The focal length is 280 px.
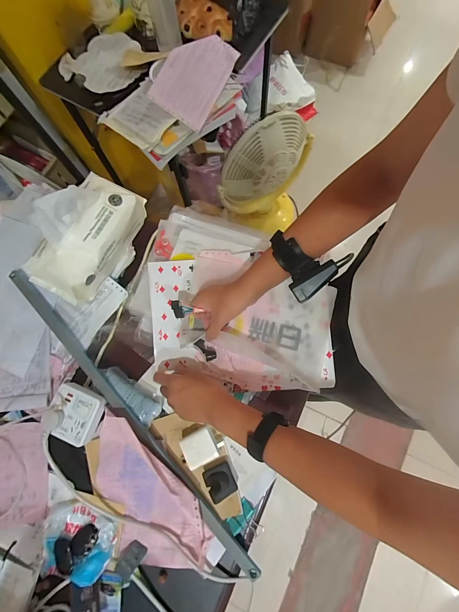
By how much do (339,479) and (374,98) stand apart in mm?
1960

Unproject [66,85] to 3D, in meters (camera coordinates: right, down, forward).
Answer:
(-0.439, -0.593, 0.764)

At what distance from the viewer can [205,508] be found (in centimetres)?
47.6

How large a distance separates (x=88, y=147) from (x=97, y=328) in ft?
2.579

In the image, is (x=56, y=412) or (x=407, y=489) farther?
(x=56, y=412)

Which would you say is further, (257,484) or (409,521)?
(257,484)

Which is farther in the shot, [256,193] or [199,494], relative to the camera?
[256,193]

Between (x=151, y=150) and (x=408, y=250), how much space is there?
620 mm

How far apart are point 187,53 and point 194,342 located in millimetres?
677

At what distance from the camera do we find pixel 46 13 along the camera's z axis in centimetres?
74.6

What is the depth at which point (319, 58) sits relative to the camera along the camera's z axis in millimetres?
1645

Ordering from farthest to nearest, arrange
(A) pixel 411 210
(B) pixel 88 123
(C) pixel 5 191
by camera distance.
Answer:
1. (C) pixel 5 191
2. (B) pixel 88 123
3. (A) pixel 411 210

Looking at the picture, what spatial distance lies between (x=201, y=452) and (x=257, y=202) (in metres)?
1.064

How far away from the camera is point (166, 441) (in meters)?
0.524

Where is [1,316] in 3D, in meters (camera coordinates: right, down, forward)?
(-0.484, 0.023, 0.603)

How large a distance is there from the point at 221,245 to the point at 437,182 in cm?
36.3

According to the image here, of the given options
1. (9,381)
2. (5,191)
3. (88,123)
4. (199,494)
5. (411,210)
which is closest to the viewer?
(411,210)

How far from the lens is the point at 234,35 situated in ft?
2.457

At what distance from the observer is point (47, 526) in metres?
0.494

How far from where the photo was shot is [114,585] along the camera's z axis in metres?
0.481

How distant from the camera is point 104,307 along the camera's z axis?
1.830 feet

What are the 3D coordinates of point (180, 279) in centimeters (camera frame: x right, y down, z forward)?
(-9.1, -4.9, 52.4)

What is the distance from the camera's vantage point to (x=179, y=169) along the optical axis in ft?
2.685
